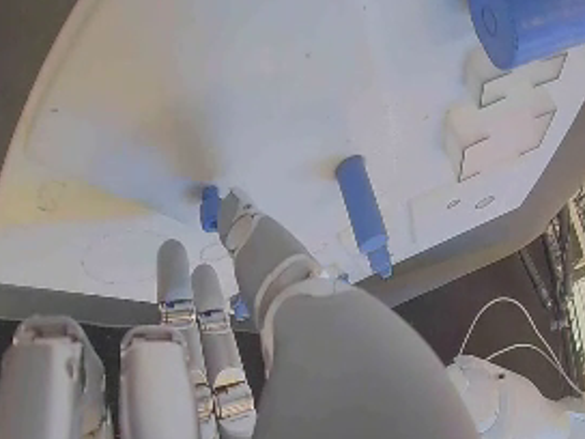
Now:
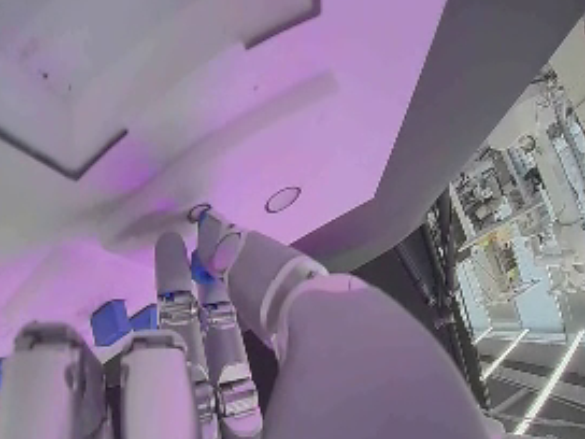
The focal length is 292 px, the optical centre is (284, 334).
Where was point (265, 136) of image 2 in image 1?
[488, 172]
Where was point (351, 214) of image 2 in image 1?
[502, 217]
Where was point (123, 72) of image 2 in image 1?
[486, 156]
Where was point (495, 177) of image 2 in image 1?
out of view
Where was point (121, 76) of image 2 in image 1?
[484, 157]
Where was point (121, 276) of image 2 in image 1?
[397, 230]
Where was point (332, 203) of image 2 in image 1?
[496, 208]
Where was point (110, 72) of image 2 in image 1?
[484, 156]
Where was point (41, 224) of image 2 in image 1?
[400, 191]
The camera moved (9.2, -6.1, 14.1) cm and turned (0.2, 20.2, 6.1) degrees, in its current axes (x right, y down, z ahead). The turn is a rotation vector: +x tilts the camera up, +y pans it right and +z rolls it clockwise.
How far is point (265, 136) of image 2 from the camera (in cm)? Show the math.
Match in image 1: (488, 172)
Lens distortion: too large to triangulate
Depth by eye: about 11.1 cm
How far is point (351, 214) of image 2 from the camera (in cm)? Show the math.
Match in image 1: (502, 217)
Lens distortion: too large to triangulate
Depth by eye: about 27.5 cm
